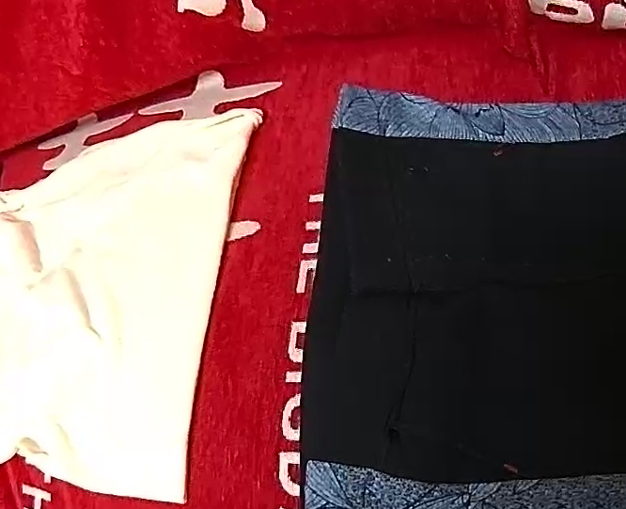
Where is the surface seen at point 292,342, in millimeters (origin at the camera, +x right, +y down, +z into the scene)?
(-15, 64, 427)

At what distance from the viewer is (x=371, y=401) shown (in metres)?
0.365

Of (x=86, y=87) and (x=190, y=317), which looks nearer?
(x=190, y=317)

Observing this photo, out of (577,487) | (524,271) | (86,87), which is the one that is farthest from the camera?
(86,87)

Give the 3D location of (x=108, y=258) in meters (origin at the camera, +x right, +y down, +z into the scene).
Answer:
(-0.194, -0.003, 0.530)

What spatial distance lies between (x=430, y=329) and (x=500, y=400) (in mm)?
67

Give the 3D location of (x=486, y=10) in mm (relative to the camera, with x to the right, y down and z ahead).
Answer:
(145, -230, 488)

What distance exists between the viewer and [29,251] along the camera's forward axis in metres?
0.578

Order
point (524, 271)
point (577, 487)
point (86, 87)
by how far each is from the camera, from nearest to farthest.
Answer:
point (577, 487)
point (524, 271)
point (86, 87)

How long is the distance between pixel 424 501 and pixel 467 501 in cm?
2.7

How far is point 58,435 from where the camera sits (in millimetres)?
465

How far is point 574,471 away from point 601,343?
8.7 centimetres

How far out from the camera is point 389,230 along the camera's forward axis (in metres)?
0.425

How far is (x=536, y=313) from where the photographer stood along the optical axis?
14.45 inches

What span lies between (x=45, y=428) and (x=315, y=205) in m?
0.309

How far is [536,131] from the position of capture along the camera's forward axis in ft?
1.490

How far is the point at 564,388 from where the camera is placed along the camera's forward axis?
0.338 m

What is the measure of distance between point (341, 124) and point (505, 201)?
14.2cm

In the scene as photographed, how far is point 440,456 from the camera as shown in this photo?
0.340m

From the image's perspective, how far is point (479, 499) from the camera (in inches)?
12.75

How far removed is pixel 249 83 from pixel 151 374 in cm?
32.0

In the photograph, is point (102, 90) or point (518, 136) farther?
point (102, 90)
